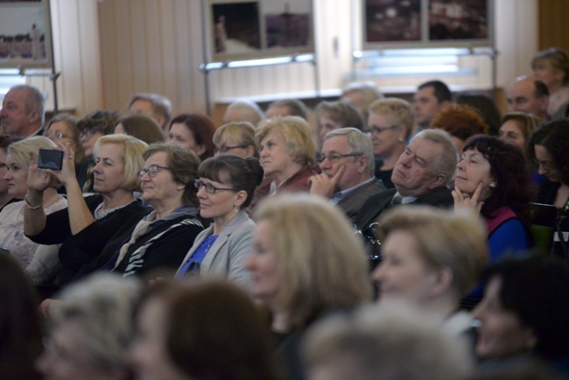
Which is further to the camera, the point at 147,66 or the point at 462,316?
the point at 147,66

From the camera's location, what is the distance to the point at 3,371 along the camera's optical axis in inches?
179

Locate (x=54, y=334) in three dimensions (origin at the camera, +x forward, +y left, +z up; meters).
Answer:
(3.87, 0.51, -0.32)

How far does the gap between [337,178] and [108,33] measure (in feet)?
25.1

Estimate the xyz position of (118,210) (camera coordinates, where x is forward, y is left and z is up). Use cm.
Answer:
(889, 84, -10)

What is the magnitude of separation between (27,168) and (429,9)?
25.5 feet

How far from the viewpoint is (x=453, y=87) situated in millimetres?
17668

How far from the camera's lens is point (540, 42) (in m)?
17.5

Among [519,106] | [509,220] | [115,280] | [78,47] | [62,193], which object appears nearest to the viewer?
[115,280]

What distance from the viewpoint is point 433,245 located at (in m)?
4.74

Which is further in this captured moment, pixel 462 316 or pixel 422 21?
pixel 422 21

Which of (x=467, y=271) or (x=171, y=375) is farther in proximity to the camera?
(x=467, y=271)

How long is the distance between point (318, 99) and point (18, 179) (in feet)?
26.3

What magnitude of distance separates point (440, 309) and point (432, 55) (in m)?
12.8

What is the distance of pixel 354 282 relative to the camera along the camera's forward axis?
176 inches

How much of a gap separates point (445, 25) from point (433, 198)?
28.0 ft

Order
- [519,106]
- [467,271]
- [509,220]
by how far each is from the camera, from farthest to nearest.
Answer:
1. [519,106]
2. [509,220]
3. [467,271]

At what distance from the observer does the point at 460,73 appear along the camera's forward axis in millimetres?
17668

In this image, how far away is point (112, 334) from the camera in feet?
12.5

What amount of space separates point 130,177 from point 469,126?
249 centimetres

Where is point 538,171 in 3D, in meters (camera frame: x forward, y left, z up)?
(9.55, -1.38, 0.10)

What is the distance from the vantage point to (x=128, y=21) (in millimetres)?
16332

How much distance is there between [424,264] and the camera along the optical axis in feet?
15.6
